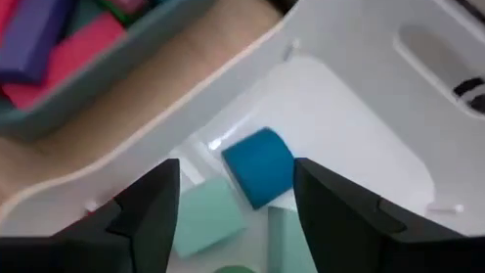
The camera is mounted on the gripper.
After a quarter turn clockwise of the image, which of the red block near column 78, row 50 or the cyan block near column 210, row 220 lies closer to the right edge?
the red block
Which way would a fan aimed from the red block near column 78, row 50 at the cyan block near column 210, row 220 push the air, left or right as seen by the camera?
right
If this photo were rotated a quarter turn clockwise, which part would the red block near column 78, row 50 end up in, bottom or top?
top
